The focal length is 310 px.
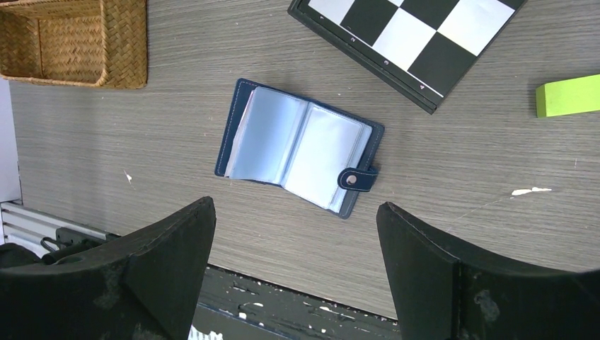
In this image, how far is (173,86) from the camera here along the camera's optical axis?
399 millimetres

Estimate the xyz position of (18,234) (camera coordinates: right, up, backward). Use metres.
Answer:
(-0.591, -0.131, -0.631)

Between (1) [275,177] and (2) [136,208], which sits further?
(2) [136,208]

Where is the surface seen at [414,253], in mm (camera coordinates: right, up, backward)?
(37, -27, -101)

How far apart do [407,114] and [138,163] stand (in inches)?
14.93

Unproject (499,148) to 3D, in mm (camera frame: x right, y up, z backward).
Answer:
(168, 19, -258)

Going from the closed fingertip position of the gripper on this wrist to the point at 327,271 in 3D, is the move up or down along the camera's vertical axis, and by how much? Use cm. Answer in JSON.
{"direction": "down", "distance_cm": 9.6}

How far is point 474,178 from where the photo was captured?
269 mm

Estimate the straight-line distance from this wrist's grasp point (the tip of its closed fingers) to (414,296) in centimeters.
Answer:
6.8

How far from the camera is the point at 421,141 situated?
0.929 ft

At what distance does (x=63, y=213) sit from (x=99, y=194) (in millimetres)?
121

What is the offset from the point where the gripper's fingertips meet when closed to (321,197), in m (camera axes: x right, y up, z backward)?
(0.024, -0.010, -0.172)

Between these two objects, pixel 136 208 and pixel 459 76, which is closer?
pixel 459 76

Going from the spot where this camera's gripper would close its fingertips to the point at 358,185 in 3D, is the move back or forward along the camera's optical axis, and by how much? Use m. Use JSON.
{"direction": "forward", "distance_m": 0.133}

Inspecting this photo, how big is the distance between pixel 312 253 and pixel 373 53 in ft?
0.716

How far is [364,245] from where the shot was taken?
32.1cm

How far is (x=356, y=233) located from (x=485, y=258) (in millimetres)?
248

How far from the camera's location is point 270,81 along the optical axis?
0.339 metres

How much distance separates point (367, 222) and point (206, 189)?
8.33 inches

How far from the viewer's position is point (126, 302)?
7.4 cm

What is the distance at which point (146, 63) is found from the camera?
40.6 cm

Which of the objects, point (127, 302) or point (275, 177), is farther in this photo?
point (275, 177)

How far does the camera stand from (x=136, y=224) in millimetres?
471

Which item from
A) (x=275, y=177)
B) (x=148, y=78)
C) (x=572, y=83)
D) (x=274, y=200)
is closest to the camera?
(x=572, y=83)

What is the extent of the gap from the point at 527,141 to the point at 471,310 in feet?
0.789

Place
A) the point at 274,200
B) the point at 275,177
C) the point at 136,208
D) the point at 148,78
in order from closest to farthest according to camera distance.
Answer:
the point at 275,177
the point at 274,200
the point at 148,78
the point at 136,208

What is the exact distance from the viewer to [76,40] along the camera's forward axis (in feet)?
1.530
